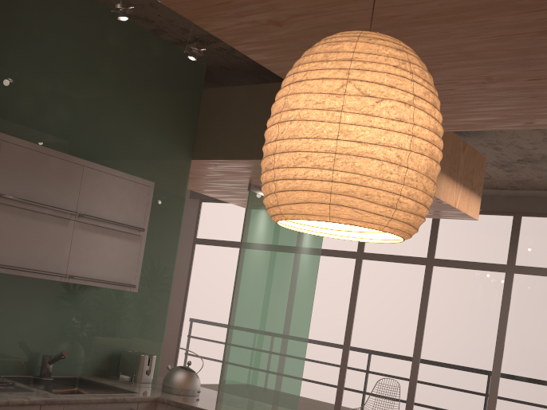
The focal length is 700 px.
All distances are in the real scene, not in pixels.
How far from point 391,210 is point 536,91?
2339 mm

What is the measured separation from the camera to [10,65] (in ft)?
14.1

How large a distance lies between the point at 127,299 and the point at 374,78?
392 cm

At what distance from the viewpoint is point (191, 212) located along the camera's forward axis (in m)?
11.5

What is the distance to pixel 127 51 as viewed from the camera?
5044mm

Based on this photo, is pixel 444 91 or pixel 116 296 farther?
pixel 116 296

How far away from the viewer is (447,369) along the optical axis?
8.53 metres

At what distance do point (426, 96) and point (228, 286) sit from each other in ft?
30.9

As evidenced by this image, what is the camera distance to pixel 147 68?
17.0 ft

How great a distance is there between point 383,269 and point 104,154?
5295 mm

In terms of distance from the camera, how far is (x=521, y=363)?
8056 mm

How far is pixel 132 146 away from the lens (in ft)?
16.7

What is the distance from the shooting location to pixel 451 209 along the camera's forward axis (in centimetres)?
605

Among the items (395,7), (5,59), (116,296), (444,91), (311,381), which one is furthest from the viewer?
(311,381)

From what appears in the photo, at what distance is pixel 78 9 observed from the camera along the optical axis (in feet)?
15.4

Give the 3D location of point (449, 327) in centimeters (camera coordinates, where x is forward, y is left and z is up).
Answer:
(864, -218, -152)

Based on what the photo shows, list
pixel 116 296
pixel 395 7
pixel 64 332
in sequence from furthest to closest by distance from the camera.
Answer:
1. pixel 116 296
2. pixel 64 332
3. pixel 395 7

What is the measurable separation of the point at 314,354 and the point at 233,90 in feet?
17.0

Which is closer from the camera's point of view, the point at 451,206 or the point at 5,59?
the point at 5,59

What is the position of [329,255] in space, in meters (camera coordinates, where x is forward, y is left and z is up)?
(9.84, -0.79, -0.71)

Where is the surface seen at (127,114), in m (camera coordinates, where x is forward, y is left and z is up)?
(5.05, 1.03, 0.63)

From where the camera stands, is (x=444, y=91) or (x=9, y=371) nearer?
(x=444, y=91)

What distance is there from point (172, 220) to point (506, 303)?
467 centimetres
